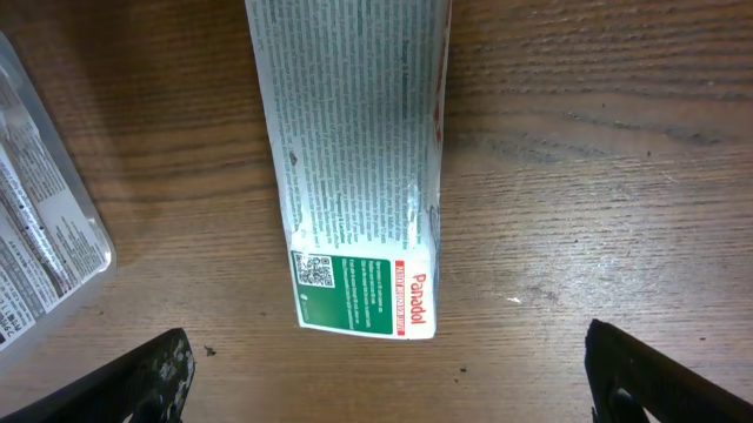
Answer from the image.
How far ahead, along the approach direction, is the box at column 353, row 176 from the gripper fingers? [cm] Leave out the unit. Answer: 3.2
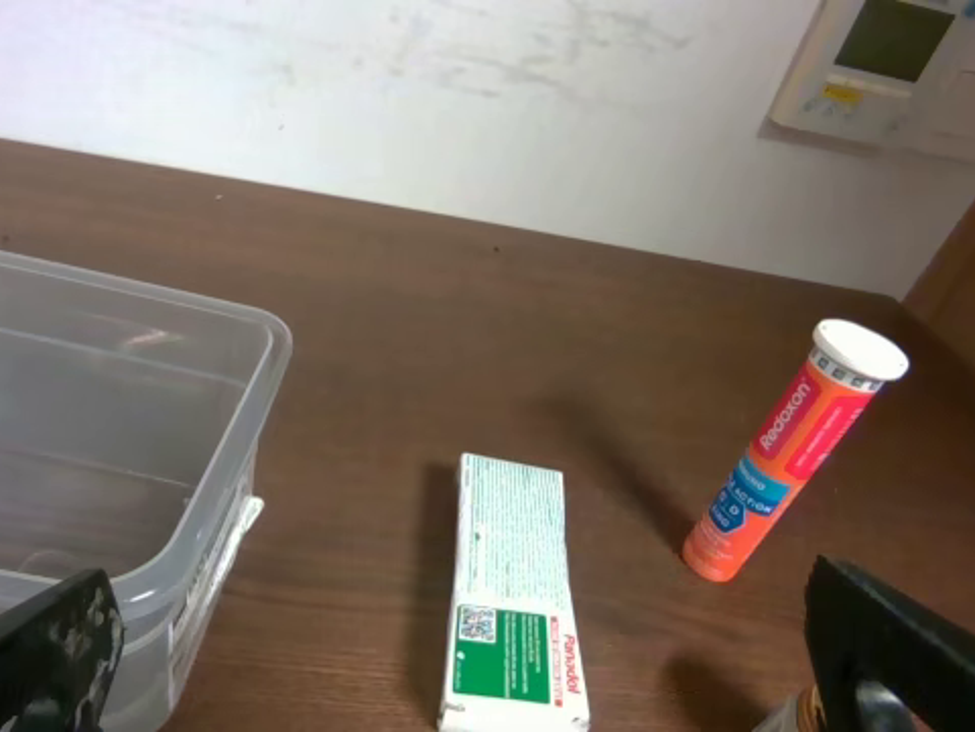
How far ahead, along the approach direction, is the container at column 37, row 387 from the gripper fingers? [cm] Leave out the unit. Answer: 16.8
